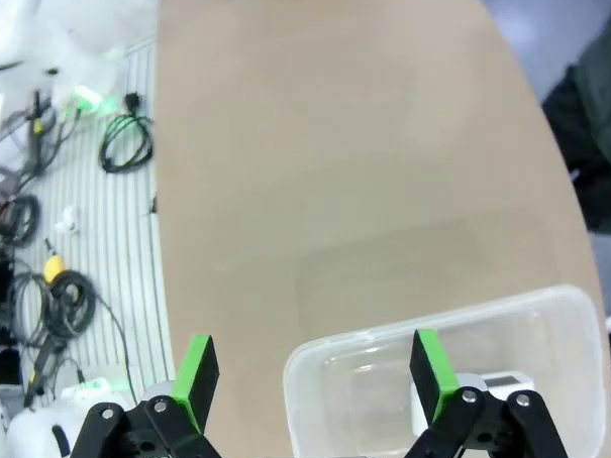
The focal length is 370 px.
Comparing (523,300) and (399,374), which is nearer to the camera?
(523,300)

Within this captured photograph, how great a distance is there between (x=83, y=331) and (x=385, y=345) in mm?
629

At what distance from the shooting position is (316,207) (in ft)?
1.58

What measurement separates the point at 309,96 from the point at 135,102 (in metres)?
0.47

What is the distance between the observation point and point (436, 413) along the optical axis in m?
0.10

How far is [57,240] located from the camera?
2.467ft

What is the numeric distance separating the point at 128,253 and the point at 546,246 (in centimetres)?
72.8

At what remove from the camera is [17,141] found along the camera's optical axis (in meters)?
0.88

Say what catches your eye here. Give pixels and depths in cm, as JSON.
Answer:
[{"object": "tub", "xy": [369, 381], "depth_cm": 41.9}]

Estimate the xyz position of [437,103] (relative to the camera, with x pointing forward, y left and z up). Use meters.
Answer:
(0.474, -0.185, 0.177)

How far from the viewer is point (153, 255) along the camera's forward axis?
675 millimetres

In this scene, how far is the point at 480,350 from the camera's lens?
1.297ft

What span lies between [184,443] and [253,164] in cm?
46.1

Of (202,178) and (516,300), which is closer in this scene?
(516,300)

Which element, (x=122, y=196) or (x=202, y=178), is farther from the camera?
(x=122, y=196)

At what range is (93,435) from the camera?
0.262ft

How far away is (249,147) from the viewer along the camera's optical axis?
0.52 metres

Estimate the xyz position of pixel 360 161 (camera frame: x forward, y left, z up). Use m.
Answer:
(0.482, -0.072, 0.089)
